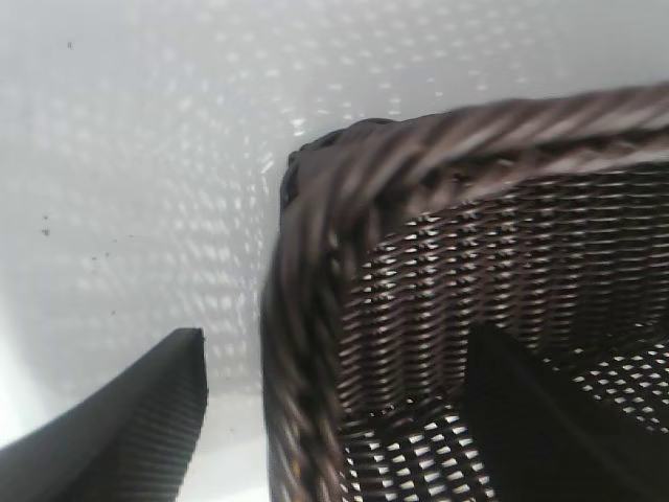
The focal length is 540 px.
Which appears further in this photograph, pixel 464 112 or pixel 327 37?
pixel 327 37

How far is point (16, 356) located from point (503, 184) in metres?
0.169

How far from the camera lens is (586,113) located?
10.0 cm

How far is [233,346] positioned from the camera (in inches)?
8.36

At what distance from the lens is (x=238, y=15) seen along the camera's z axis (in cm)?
16.5

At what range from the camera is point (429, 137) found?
9.2 centimetres

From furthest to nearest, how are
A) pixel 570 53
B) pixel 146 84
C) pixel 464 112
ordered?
pixel 570 53 → pixel 146 84 → pixel 464 112

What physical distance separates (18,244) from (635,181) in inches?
9.44

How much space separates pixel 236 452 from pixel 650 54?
24.6 cm

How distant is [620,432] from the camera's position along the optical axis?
7.8 centimetres

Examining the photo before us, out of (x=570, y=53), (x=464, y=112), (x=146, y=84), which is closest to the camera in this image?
(x=464, y=112)

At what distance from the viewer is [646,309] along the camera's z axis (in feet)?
0.898

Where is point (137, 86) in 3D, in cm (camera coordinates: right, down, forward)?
(-6.1, -4.5, 16.3)

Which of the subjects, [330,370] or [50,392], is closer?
[330,370]

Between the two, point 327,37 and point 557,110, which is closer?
point 557,110

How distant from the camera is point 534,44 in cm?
21.0

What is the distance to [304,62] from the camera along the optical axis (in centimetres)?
17.9

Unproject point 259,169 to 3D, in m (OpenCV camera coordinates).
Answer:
(-0.028, -0.023, 0.188)

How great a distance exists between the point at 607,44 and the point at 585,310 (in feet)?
0.391

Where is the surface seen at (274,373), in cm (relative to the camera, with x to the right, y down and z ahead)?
(-1.3, 2.6, 10.3)

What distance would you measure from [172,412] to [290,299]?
1.28 inches

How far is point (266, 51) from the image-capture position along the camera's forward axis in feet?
0.567

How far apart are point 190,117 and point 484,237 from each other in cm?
12.2
